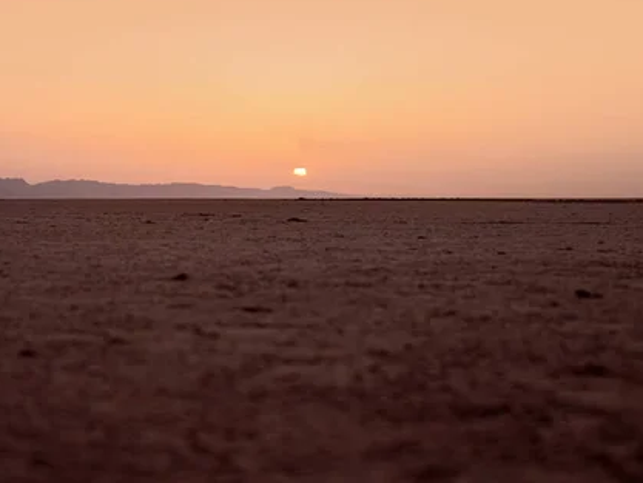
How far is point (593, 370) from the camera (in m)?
7.77
